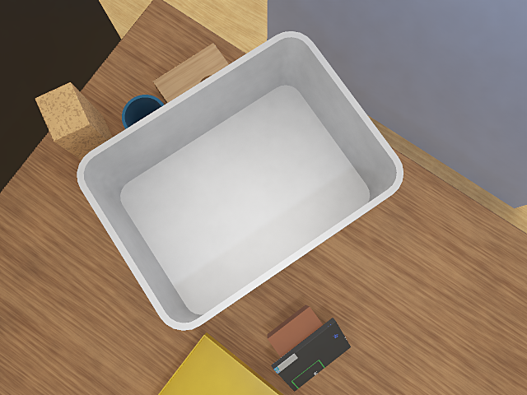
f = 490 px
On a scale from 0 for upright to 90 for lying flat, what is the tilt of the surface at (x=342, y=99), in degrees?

1°.

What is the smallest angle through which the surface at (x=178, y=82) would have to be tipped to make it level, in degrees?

0°.

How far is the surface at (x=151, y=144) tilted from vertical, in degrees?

0°.

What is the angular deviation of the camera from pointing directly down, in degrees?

10°.

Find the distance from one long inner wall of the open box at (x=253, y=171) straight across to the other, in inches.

8.6 inches.

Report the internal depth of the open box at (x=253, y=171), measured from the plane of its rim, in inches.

5.7 inches.

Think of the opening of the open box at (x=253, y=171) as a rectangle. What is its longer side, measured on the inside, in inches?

12.0 inches.

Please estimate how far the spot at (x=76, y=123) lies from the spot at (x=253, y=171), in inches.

9.7 inches.

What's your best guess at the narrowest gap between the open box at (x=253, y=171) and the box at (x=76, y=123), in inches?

1.6 inches.

